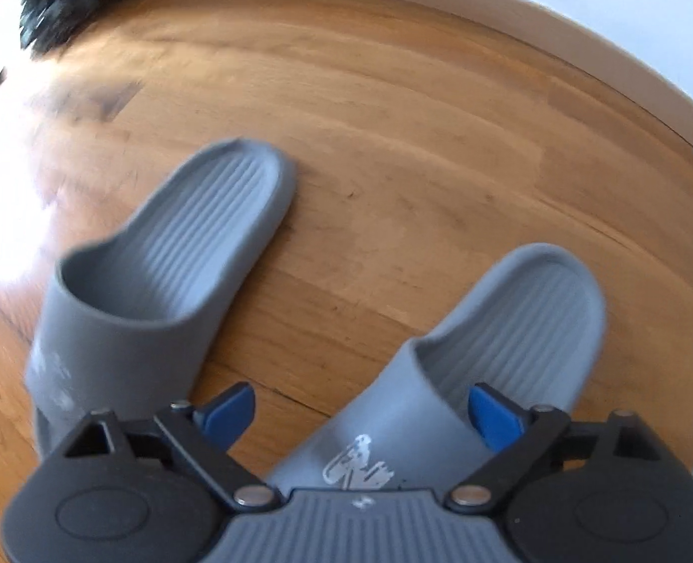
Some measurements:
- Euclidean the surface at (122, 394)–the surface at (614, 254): 13.6 inches.
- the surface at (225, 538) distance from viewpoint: 1.9 inches.
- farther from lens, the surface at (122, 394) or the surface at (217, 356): The surface at (217, 356).
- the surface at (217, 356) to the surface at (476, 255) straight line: 6.8 inches.
